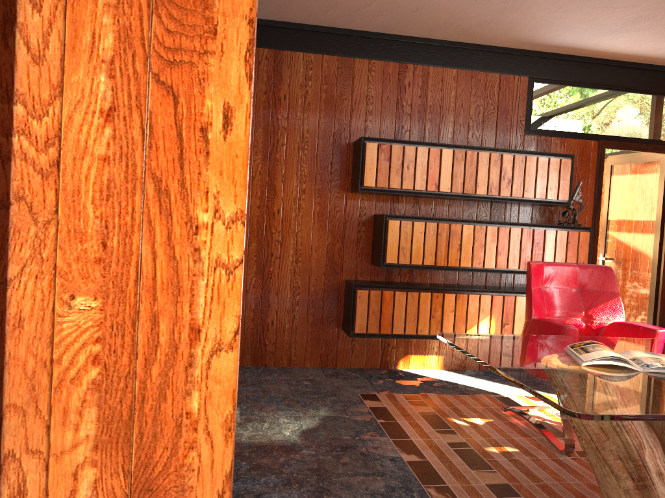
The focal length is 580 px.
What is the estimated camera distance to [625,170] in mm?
5313

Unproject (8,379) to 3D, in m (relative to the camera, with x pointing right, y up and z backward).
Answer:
(-0.47, -0.19, -0.84)

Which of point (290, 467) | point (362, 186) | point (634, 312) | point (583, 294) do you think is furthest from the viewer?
point (634, 312)

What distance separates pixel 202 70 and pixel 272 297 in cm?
356

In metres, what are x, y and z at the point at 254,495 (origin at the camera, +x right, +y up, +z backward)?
(-0.32, -0.99, -2.32)

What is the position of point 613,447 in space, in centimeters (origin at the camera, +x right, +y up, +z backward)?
(101, -71, -206)

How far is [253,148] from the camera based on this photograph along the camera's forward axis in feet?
14.0

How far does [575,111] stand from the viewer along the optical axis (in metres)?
4.69

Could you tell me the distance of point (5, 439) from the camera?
84 centimetres

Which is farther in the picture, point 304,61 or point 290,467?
point 304,61

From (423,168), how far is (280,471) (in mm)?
2415

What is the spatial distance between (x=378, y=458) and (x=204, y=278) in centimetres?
216

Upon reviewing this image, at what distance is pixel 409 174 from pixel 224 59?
336 cm

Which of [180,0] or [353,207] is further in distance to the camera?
[353,207]

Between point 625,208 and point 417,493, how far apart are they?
3955 mm

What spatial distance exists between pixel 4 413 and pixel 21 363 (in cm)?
8

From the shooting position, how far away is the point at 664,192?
4912 mm

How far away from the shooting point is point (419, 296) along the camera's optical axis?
13.8 ft

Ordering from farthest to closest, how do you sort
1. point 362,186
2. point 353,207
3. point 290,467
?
point 353,207 → point 362,186 → point 290,467

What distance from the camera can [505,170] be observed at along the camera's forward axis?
168 inches

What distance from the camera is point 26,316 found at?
84 centimetres

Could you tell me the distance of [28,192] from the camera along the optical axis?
0.83 m

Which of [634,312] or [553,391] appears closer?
[553,391]
